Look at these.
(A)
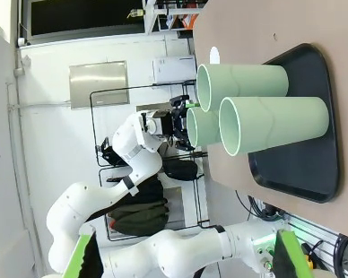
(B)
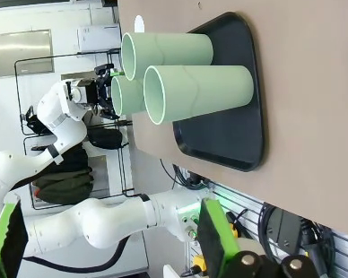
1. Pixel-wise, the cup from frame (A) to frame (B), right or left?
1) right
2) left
2
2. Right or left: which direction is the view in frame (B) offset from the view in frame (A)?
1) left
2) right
2
